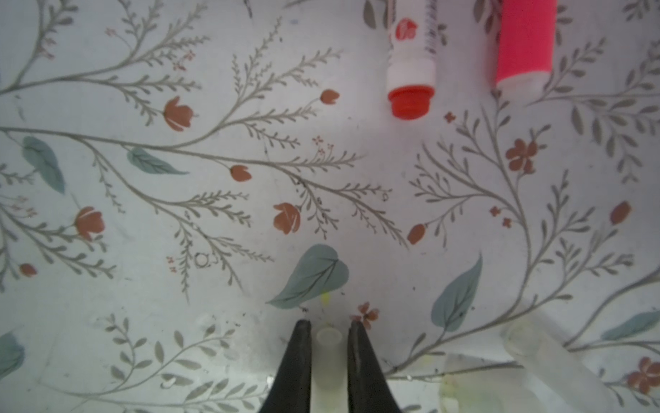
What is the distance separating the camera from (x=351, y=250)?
9.8 centimetres

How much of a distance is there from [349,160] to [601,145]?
0.335 feet

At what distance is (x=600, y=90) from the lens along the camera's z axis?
0.09 meters

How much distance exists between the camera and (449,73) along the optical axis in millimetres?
92

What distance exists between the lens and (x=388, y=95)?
8.5 cm

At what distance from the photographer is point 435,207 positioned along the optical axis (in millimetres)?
97

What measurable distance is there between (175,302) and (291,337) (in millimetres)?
49

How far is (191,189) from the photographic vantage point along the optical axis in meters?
0.09

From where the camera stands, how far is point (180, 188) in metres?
0.09

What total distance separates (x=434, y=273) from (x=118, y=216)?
128 millimetres

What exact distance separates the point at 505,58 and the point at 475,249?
0.07 metres

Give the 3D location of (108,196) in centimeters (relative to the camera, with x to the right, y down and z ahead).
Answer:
(-8.7, -0.4, 9.4)

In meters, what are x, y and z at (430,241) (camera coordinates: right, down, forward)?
(0.041, 0.013, 0.098)

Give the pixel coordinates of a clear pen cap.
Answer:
[328, 355]

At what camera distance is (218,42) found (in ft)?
0.29
